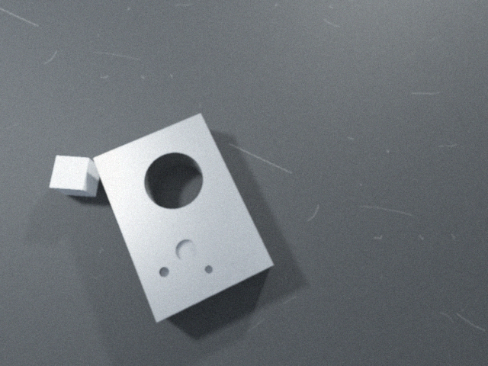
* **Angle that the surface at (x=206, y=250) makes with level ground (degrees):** 0 deg
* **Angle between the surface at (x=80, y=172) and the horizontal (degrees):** 0 deg
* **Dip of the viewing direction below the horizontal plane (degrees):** 75 deg
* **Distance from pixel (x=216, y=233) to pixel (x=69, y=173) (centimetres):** 13 centimetres
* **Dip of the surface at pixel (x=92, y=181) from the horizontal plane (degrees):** 90 deg
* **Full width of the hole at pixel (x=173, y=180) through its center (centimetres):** 5 centimetres
